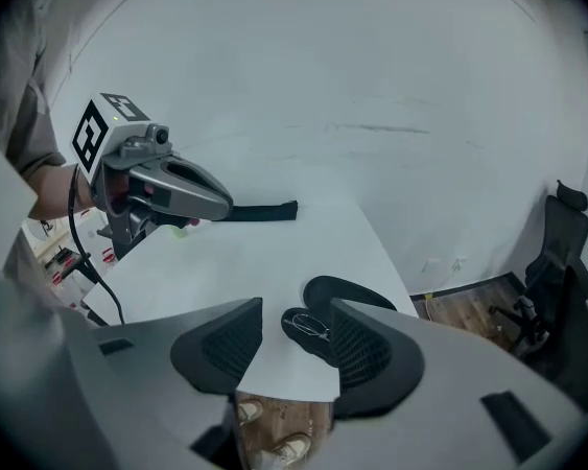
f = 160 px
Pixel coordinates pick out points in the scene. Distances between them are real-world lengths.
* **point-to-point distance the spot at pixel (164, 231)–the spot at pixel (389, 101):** 101.0 centimetres
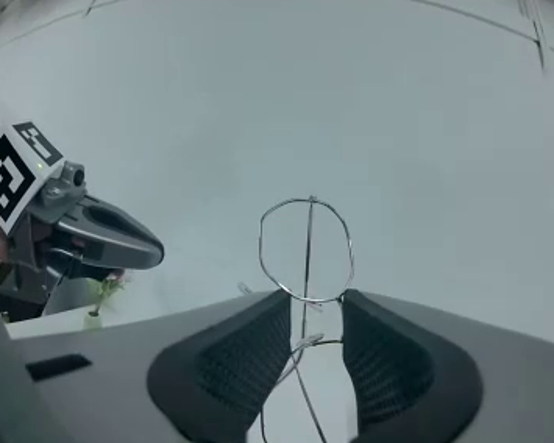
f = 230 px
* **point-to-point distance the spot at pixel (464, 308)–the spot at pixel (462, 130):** 51.2 centimetres
